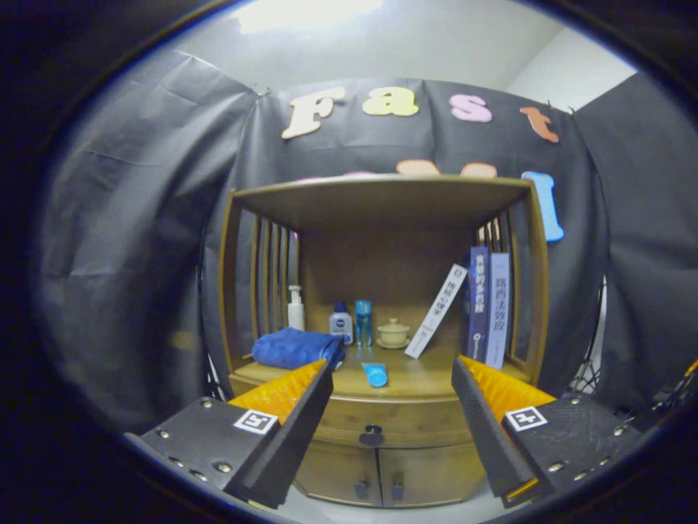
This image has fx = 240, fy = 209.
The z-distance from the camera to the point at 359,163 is 0.827 m.
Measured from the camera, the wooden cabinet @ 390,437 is 0.270 m away.
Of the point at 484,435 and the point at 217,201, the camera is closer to the point at 484,435.
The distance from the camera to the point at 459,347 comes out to 0.511 m.
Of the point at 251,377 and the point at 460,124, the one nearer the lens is the point at 251,377.
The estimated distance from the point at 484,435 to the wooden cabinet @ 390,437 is 0.314 m.
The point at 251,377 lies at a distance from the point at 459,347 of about 0.478 m.
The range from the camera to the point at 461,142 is 0.751 m.
